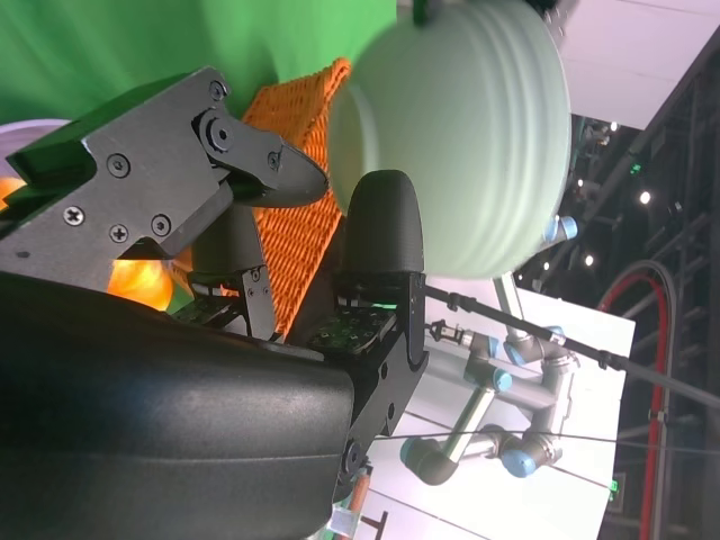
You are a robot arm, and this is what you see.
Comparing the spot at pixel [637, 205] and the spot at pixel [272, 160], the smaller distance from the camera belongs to the spot at pixel [272, 160].
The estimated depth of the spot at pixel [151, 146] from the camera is 9.7 centimetres.
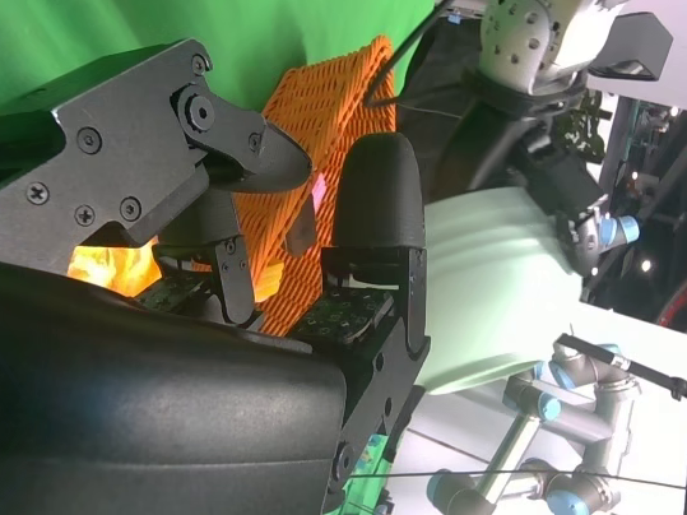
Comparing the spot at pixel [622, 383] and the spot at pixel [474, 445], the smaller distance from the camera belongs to the spot at pixel [622, 383].
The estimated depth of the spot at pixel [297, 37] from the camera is 44.1 centimetres.
